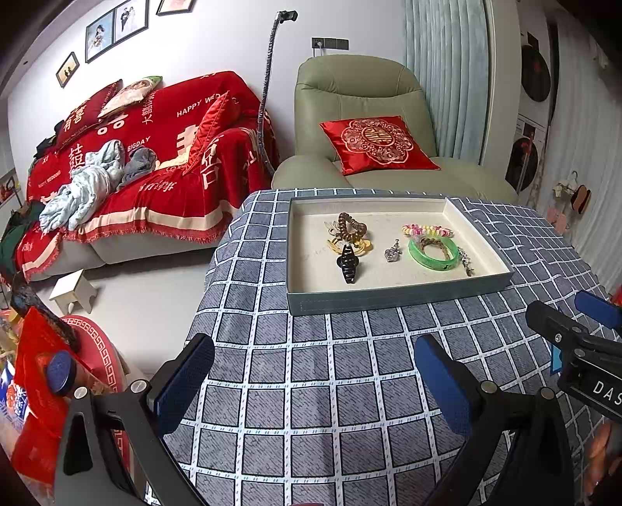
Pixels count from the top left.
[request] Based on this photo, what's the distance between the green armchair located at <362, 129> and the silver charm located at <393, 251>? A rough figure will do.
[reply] Roughly 0.83 m.
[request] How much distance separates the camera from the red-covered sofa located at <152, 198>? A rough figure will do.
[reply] Somewhere near 0.81 m.
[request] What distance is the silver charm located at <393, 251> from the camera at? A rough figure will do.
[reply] Maybe 0.30 m.
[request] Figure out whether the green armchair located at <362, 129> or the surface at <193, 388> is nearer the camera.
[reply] Pretty sure it's the surface at <193, 388>.
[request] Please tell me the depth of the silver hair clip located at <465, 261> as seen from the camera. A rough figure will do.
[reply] It's 0.29 m away.
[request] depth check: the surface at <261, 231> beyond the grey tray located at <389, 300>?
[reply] Yes.
